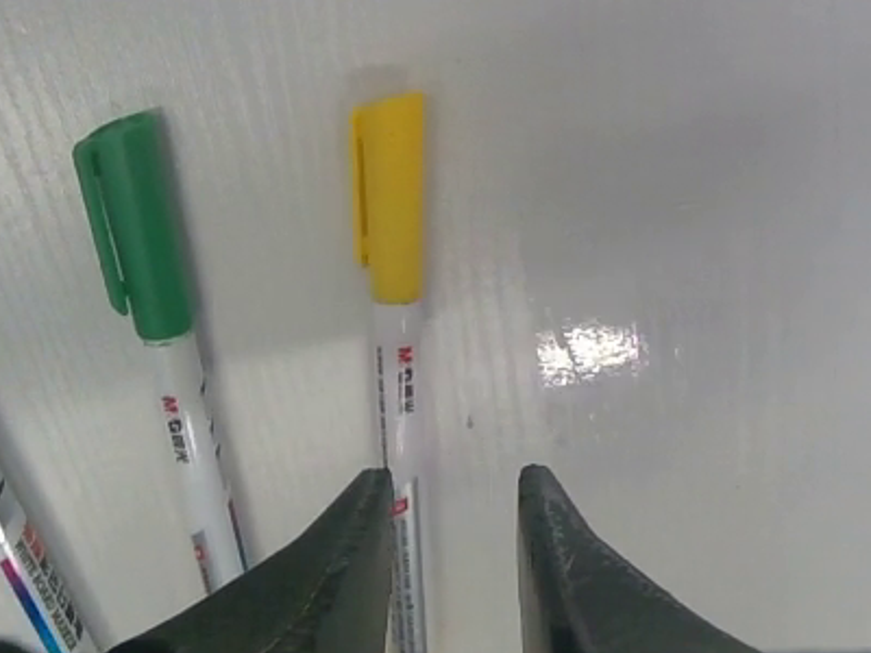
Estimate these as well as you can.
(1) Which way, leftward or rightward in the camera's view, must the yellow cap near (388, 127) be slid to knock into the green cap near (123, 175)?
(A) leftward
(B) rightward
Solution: A
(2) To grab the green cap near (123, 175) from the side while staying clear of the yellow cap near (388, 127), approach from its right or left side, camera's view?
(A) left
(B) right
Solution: A
